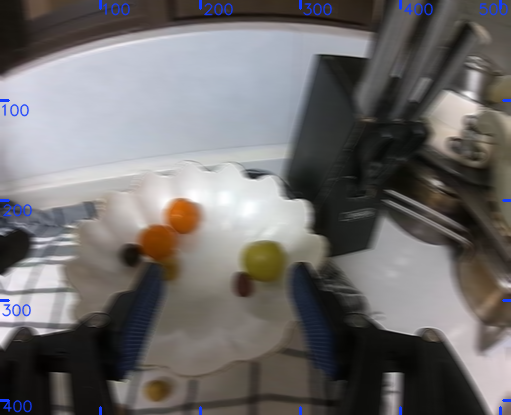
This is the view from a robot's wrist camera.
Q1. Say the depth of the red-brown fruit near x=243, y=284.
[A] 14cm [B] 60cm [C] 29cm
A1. [C]

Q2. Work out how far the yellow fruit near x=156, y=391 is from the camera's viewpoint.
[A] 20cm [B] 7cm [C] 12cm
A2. [A]

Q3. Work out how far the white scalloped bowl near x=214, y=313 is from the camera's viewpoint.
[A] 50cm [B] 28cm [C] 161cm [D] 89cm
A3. [B]

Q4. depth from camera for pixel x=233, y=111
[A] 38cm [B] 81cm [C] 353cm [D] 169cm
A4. [A]

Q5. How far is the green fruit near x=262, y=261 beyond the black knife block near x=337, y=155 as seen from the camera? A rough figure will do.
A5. 4cm.

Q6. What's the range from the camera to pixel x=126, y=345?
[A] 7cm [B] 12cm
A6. [A]

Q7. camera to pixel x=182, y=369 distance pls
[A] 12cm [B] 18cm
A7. [B]

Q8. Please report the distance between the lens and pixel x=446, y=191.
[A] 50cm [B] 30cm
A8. [B]

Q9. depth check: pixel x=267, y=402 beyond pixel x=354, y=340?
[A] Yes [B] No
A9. [A]

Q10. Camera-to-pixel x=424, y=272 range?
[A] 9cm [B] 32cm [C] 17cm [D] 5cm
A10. [B]

